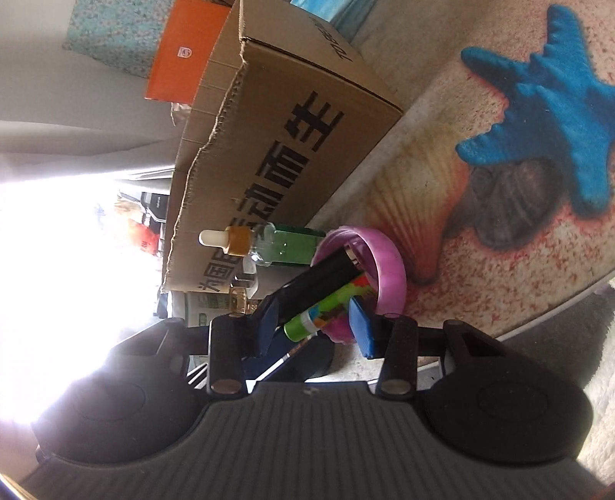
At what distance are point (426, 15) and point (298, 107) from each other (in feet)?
0.436

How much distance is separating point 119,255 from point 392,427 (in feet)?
8.777

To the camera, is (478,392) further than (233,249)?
No

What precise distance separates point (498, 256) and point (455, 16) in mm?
162

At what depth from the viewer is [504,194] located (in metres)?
0.115

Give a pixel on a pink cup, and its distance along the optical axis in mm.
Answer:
(384, 269), 147 mm

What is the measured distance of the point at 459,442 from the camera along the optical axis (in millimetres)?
38

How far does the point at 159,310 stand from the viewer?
1752 mm

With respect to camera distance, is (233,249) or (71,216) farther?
(71,216)

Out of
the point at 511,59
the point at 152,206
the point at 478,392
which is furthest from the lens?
the point at 152,206

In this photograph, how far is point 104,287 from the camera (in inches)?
76.94

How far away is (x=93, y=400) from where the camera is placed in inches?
1.66

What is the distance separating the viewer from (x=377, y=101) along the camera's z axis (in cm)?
16.2

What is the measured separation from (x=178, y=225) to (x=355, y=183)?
14.6 centimetres

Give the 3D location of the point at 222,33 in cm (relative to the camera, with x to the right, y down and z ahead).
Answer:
(-10.6, -24.2, 27.2)

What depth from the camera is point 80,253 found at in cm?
188.0

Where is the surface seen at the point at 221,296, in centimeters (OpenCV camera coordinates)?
(-10.4, 7.1, 31.9)

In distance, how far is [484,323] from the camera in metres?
0.117
